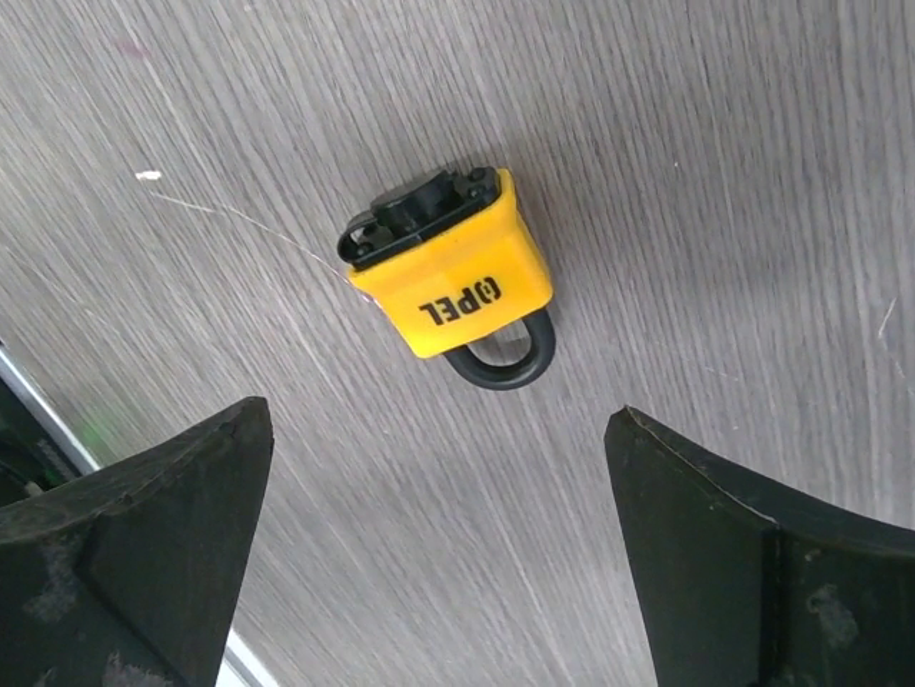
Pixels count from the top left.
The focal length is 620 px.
**Could a parallel gripper set to 60 mm close around the yellow padlock? True or false?**
True.

**Please report the distance between the lens and the yellow padlock.**
~163 mm.

